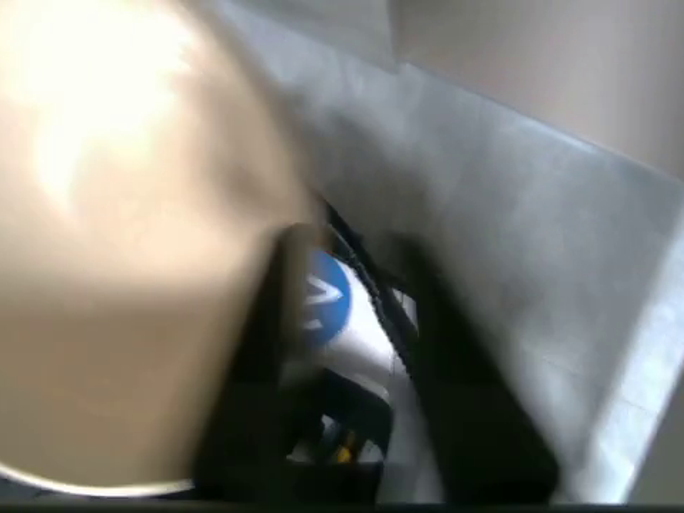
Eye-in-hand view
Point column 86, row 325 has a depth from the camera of six inches.
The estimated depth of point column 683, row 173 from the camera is seventeen inches.
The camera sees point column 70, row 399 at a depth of six inches.
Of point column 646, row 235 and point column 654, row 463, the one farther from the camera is point column 646, row 235.
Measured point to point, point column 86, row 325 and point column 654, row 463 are twenty-one inches apart.
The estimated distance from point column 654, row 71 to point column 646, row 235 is nine inches.
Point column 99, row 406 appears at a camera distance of six inches.
